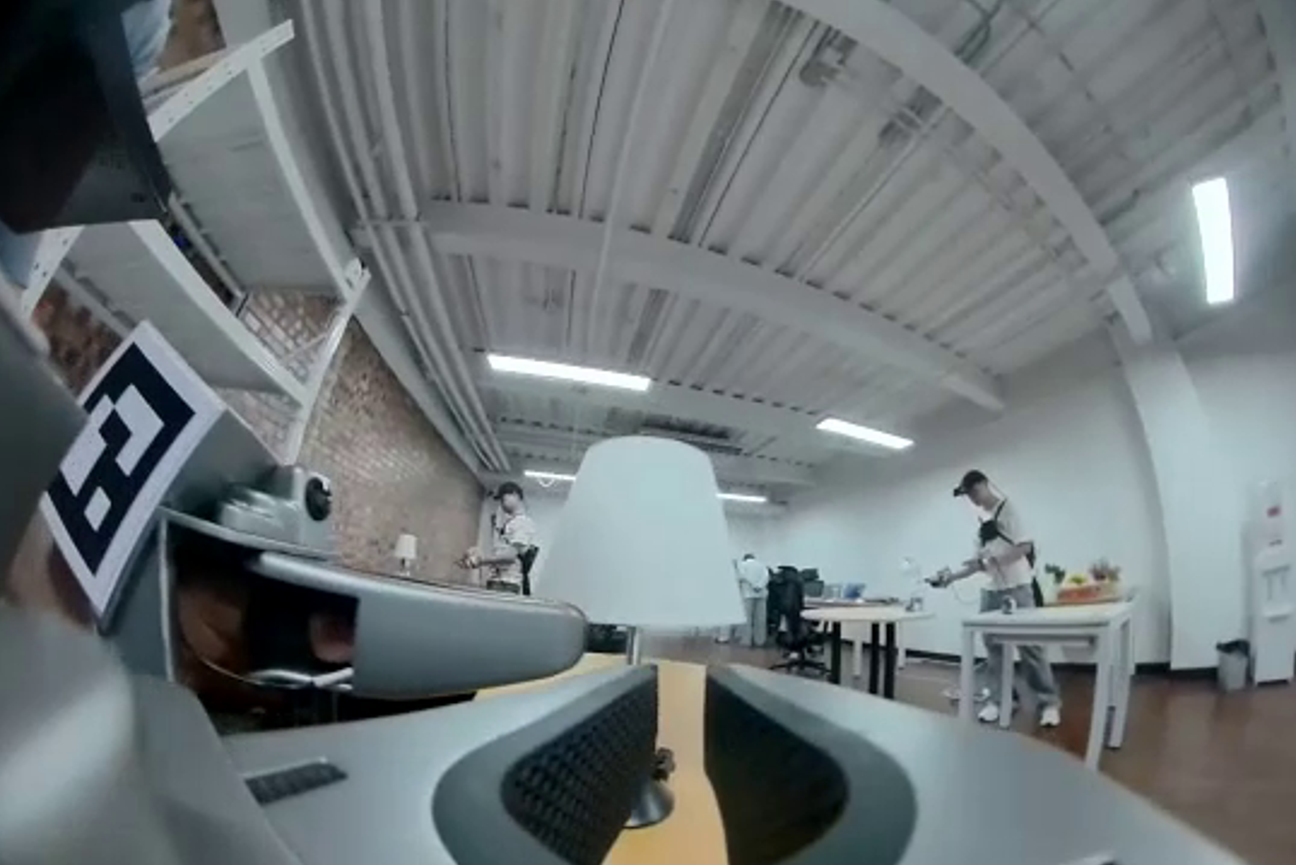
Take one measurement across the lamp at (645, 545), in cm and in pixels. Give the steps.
Physical size ~ 17.6 cm
Edge pixels: (538, 572), (725, 526)
Apparent size = sqrt((725 - 538)**2 + (572 - 526)**2) = 193 px
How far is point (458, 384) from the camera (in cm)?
288.3
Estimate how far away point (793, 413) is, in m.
3.884
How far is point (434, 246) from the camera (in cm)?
153.1
